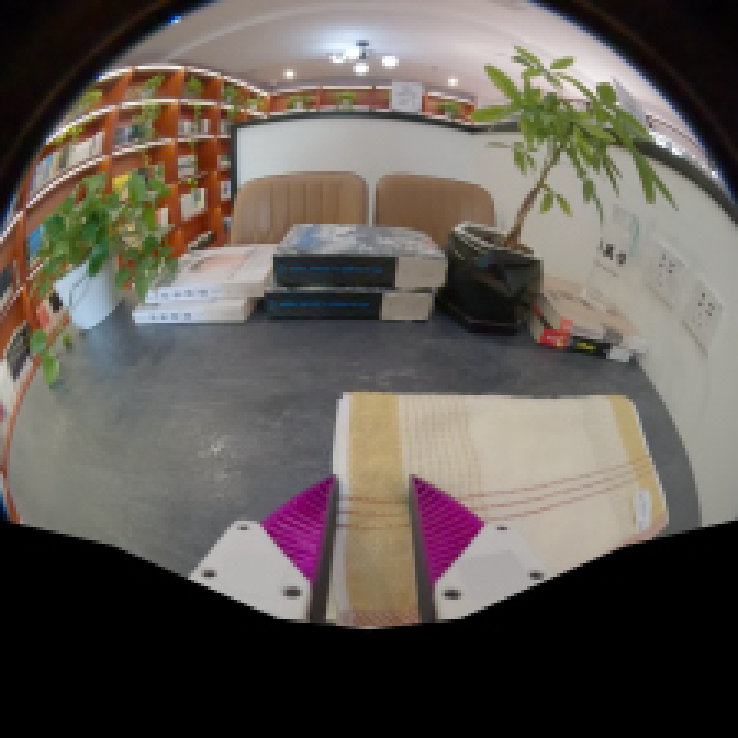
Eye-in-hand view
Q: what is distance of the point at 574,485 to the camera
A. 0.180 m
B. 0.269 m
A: A. 0.180 m
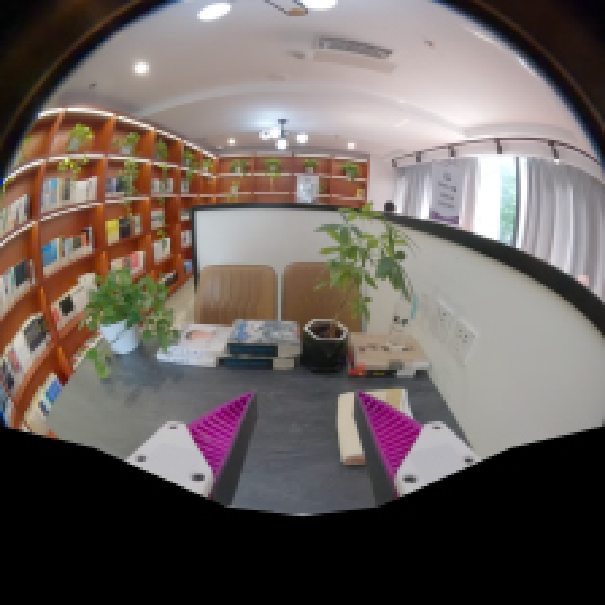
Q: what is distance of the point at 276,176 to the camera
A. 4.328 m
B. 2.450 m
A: A. 4.328 m
